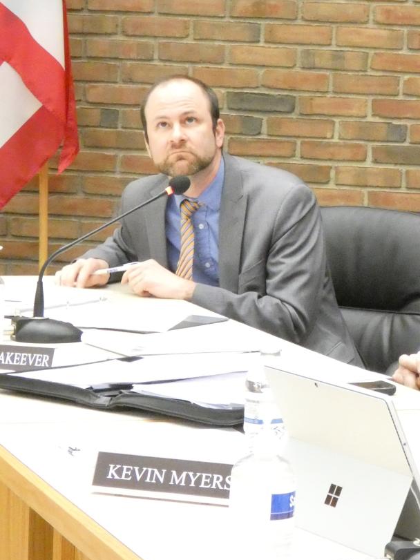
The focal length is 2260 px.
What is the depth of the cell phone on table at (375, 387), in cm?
499.9
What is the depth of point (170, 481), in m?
3.461
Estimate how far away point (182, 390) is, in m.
4.734
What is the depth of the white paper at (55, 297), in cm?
563.2
